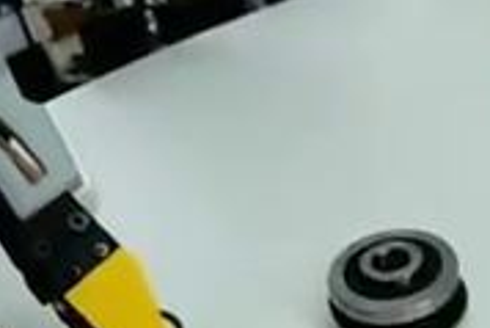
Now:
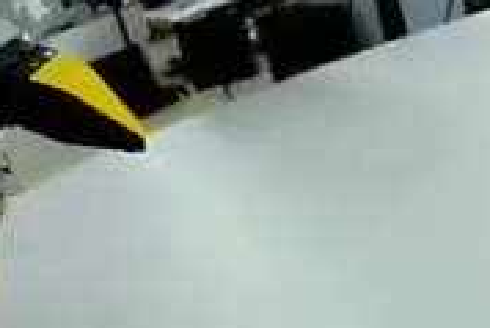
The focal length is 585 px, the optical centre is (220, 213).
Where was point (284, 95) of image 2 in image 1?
[175, 56]
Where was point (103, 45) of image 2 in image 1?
[7, 44]
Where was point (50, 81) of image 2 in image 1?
moved
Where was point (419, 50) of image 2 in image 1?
[292, 13]
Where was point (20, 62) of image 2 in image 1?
moved
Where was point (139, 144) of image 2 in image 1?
moved
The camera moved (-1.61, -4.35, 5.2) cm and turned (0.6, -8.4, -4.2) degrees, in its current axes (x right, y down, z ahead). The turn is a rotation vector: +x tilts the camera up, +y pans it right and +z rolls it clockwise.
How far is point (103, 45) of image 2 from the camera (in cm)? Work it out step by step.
Same point in image 1: (7, 44)
Lens distortion: too large to triangulate
Depth ≈ 371.4 cm
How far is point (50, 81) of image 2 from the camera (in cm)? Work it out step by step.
Same point in image 1: it moved, so can't triangulate
Depth ≈ 19.2 cm
